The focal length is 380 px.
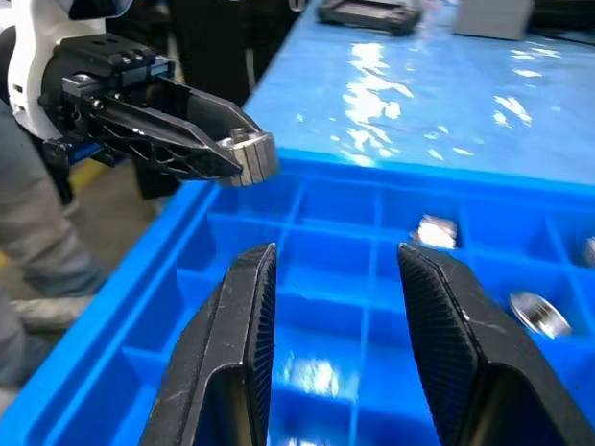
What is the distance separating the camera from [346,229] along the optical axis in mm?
266

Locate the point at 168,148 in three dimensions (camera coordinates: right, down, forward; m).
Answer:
(-0.057, -0.033, 0.166)

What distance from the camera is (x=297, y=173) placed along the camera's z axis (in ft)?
0.835

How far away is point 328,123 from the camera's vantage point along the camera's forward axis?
43.3cm

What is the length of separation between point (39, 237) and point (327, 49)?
79.5 cm

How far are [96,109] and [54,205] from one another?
879mm

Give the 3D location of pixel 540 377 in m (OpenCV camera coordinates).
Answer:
(0.037, 0.024, 0.057)

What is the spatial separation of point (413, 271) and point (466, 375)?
31mm

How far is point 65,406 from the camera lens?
0.143 meters

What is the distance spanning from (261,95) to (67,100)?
34.7 centimetres

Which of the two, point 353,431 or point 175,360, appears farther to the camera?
point 353,431

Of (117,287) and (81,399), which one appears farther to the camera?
(117,287)

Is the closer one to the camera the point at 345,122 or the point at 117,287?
the point at 117,287

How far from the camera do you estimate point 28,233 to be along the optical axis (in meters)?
0.879

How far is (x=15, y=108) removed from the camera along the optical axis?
0.188 metres

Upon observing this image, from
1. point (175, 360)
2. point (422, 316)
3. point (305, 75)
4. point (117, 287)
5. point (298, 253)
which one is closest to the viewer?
point (175, 360)

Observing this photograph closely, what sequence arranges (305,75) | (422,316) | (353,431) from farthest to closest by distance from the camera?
(305,75), (353,431), (422,316)

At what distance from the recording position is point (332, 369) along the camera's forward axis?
19.3 cm

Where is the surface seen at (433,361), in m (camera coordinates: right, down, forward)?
(0.027, 0.028, 0.076)

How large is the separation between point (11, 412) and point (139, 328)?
0.056 metres

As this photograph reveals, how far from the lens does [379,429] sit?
15.5 cm

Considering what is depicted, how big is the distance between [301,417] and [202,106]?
6.51 inches

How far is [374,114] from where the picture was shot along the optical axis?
45.1 centimetres
